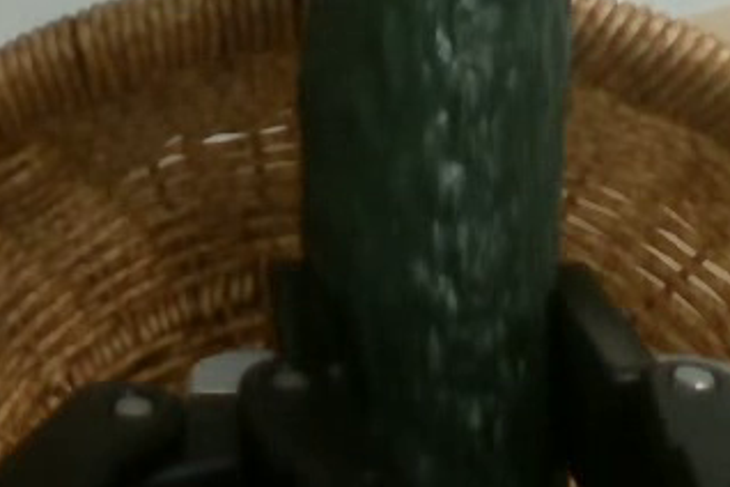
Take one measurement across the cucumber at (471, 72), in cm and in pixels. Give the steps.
Real size ≈ 3.2 cm
Edge pixels: (302, 67), (568, 75)
Size in the image = sqrt((568 - 302)^2 + (75 - 67)^2) = 266 px
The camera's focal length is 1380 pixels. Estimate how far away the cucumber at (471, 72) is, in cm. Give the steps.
Depth = focal length * real size / size in the image = 1380 * 3.2 / 266 = 16.6 cm
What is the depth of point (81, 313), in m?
0.302
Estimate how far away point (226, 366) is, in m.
0.149
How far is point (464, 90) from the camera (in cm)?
15.7
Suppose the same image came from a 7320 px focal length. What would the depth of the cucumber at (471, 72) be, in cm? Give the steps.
Depth = focal length * real size / size in the image = 7320 * 3.2 / 266 = 88.1 cm
